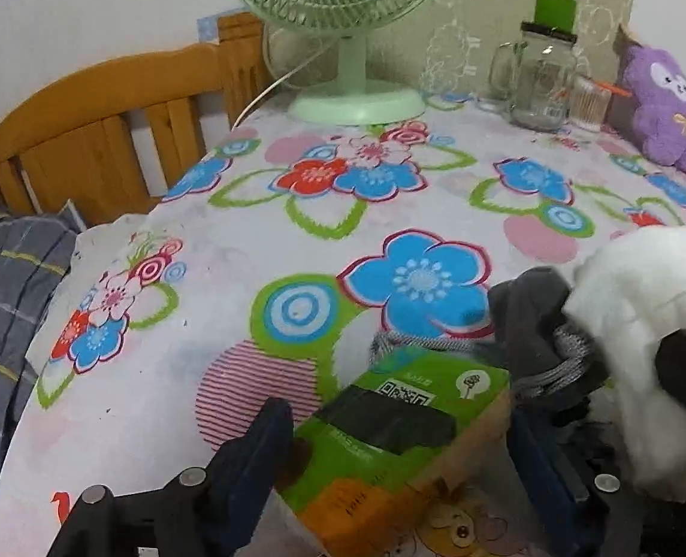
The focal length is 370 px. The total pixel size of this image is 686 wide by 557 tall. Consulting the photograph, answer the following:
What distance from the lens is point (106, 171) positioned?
622 mm

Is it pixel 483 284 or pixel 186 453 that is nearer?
pixel 186 453

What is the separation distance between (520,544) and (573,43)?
0.486 m

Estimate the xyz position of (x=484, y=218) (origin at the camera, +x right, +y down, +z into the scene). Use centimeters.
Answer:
(9.6, -4.3, 23.8)

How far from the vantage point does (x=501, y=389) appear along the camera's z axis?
0.300 ft

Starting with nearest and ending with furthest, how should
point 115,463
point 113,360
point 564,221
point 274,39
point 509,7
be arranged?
point 115,463 < point 113,360 < point 564,221 < point 509,7 < point 274,39

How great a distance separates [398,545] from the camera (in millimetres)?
81

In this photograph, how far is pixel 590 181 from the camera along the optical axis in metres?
0.290

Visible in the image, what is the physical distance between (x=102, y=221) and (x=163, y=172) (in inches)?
8.84

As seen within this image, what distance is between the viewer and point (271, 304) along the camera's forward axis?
0.616 ft

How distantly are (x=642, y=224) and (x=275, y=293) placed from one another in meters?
0.297

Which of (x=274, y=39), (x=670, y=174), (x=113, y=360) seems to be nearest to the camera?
(x=113, y=360)

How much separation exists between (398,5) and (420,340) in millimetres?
320

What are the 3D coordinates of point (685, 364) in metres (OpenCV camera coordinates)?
(0.088, 0.021, 0.062)

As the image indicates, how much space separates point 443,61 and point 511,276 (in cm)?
43.8

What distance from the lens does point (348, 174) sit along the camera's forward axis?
291mm

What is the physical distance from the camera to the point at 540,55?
1.081 feet

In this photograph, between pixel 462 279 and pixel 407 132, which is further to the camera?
pixel 407 132

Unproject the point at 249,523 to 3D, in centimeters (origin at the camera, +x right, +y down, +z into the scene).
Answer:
(-2.4, 5.6, 7.1)

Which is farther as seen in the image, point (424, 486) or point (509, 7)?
point (509, 7)

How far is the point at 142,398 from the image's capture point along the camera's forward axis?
14.8 cm

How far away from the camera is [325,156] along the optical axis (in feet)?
1.060

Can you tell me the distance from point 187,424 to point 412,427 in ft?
0.328
